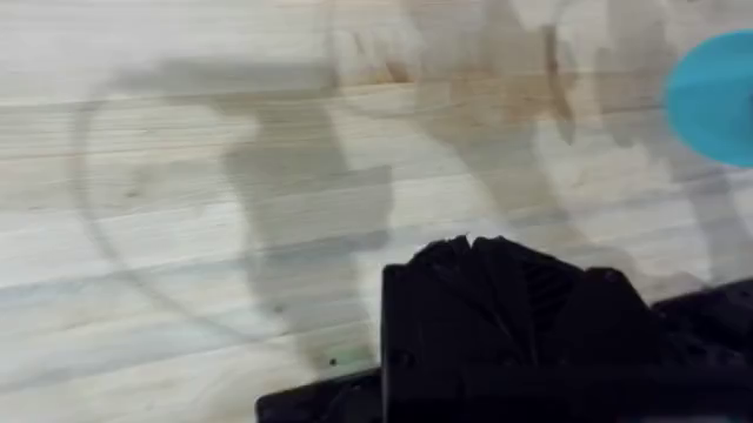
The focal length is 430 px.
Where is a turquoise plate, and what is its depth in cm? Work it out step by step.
Location: (718, 95)
Endpoints: (708, 39), (708, 156)
Size in pixels = 156 - 39 = 117 px
Physical size ≈ 10.1 cm
Distance = focal length · physical size / size in pixels = 430 · 10.1 / 117 = 37.1 cm
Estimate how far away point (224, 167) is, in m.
0.370
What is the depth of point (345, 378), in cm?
44.6
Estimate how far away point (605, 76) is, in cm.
46.2
